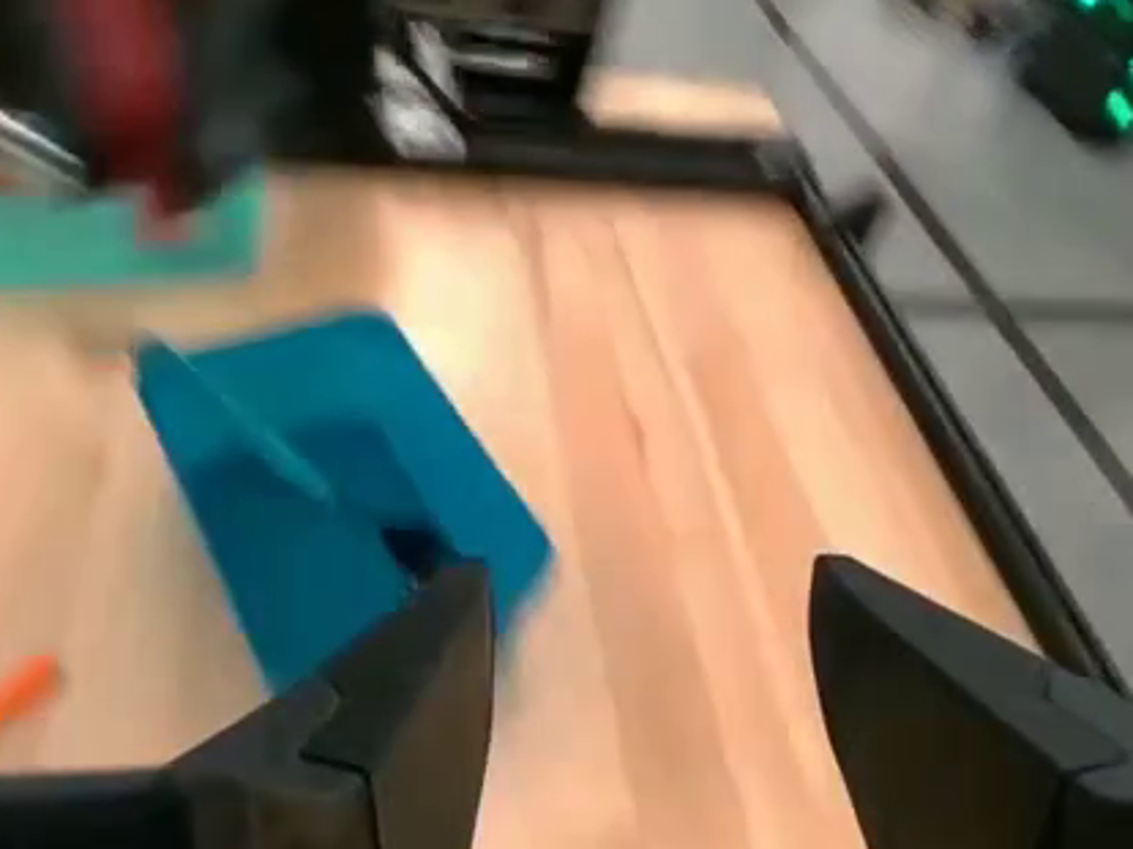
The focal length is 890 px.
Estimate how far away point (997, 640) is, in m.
0.081
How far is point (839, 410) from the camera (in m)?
0.568
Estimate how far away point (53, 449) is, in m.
0.445
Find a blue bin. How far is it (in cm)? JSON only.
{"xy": [307, 402], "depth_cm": 46.9}
